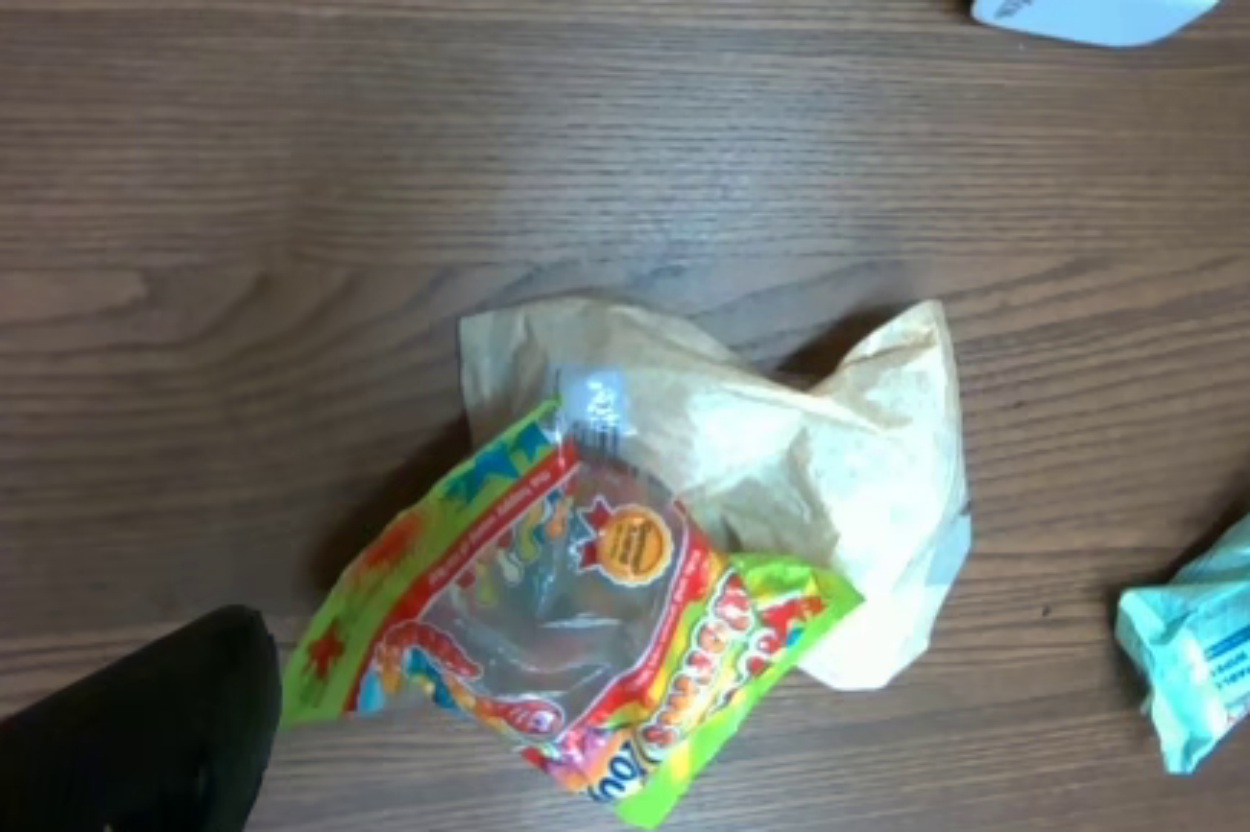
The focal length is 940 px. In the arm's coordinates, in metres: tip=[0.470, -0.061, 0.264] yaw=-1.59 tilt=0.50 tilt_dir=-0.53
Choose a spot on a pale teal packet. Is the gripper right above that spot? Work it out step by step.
Pale teal packet: at (1202, 620)
Going straight down, the gripper lands at: (578, 412)
Error right in the image ≈ 0.259 m
Error up in the image ≈ -0.093 m
Image right, in the arm's axes = (cos(yaw), sin(yaw)) = (cos(-1.59), sin(-1.59)) = (-0.019, -1.000)
Image up, in the arm's axes = (-sin(yaw), cos(yaw)) = (1.000, -0.019)
Move = error right × image right + error up × image up = 0.259 × (-0.019, -1.000) + (-0.093) × (1.000, -0.019) = (-0.098, -0.257) m
Target = tip + move = (0.470, -0.061) + (-0.098, -0.257) = (0.372, -0.318) m
Distance to move = √((-0.098)² + (-0.257)²) = 0.275 m
Lined up (within 0.02 m)? 0.275 ≥ 0.02, so no
